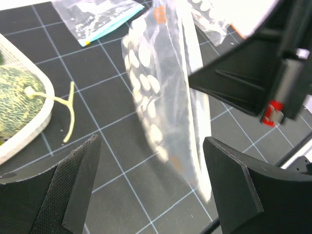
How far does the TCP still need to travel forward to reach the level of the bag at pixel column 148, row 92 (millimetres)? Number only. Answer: 117
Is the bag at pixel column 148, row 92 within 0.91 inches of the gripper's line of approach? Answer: no
